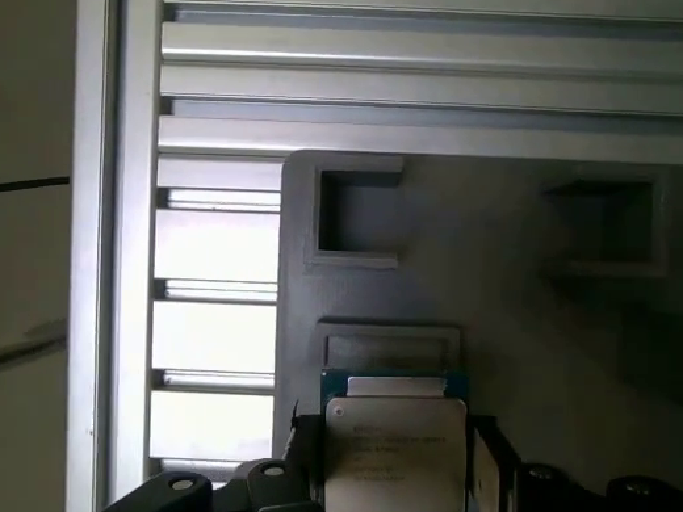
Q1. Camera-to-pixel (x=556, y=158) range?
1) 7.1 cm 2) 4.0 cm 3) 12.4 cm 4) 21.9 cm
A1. 4)

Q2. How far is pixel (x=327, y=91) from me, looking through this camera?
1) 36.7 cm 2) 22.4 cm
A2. 2)

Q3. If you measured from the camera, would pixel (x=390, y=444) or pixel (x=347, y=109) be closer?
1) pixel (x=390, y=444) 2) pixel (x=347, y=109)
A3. 1)

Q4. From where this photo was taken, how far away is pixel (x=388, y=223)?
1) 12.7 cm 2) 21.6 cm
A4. 2)

